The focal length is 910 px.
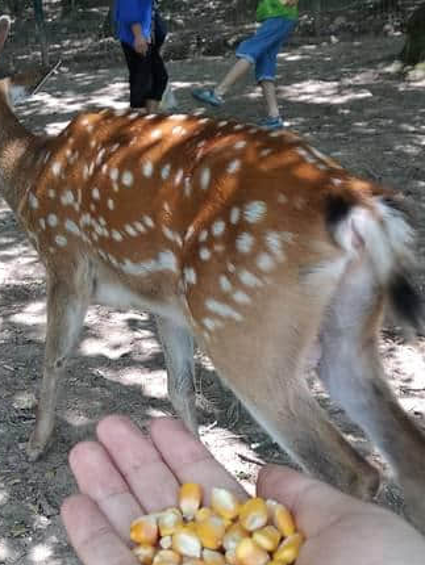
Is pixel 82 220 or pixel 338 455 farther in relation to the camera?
pixel 82 220

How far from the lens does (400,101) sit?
29.3 ft

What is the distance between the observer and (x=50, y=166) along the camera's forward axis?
4056mm

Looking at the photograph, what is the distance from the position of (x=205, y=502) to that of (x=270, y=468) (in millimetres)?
196

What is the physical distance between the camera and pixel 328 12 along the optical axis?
46.1 feet

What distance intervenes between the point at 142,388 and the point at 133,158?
4.25ft

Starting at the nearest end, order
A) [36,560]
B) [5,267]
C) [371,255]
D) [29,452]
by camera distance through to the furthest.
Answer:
[371,255] → [36,560] → [29,452] → [5,267]

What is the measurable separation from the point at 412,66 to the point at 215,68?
8.50ft

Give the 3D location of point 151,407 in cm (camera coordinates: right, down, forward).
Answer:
(-28, 59, 422)

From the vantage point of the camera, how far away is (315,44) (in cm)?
1230

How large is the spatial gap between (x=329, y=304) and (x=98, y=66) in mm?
10261

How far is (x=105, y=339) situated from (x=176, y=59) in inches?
313

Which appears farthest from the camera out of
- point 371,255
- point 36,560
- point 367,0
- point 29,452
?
point 367,0

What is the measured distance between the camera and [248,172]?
3070 mm

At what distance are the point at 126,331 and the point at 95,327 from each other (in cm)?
19

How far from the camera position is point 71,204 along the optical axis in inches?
151

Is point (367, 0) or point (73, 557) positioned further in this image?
point (367, 0)

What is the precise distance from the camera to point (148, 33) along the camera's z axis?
24.3 feet

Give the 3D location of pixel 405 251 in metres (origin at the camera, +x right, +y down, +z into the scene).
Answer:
(0.56, -0.09, 2.75)

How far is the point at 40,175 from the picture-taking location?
413 centimetres

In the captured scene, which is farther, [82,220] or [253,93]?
[253,93]

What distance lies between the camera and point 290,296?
283 cm

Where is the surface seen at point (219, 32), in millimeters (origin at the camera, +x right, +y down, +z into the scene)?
(73, -3608, 13673)
